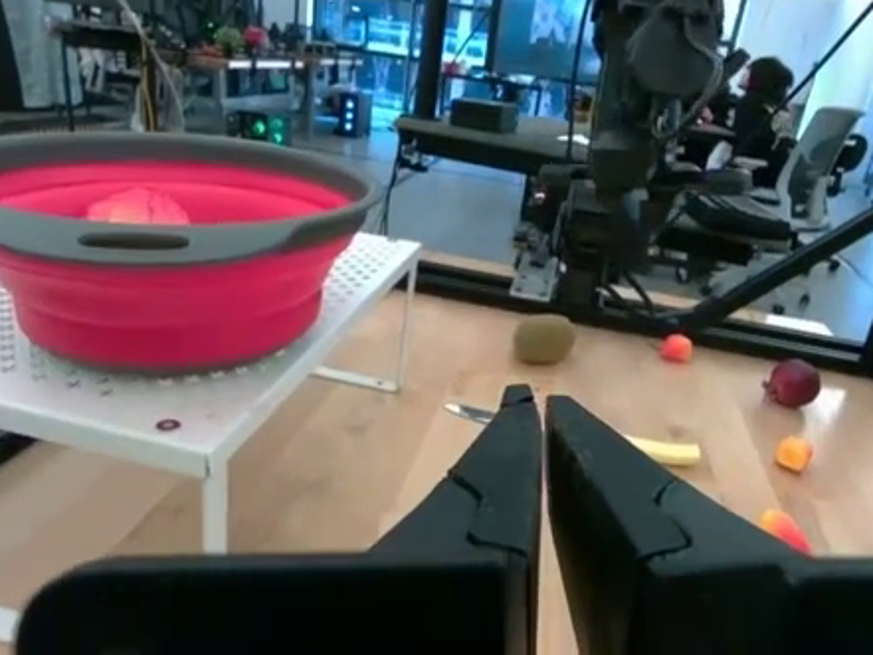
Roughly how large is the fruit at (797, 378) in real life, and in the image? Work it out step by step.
Real size ≈ 4.8 cm
Edges: (782, 404), (806, 363)
Size in pixels = √((806 − 782)² + (404 − 363)²) = 48 px
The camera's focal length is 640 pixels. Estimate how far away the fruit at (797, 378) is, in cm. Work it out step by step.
Distance from the camera = focal length × real size / size in pixels = 640 × 4.8 / 48 = 64.0 cm
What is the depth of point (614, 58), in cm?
56.2
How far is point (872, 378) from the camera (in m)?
0.756
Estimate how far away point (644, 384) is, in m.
0.661
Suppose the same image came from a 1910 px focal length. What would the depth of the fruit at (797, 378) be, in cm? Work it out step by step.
Distance from the camera = focal length × real size / size in pixels = 1910 × 4.8 / 48 = 191.0 cm
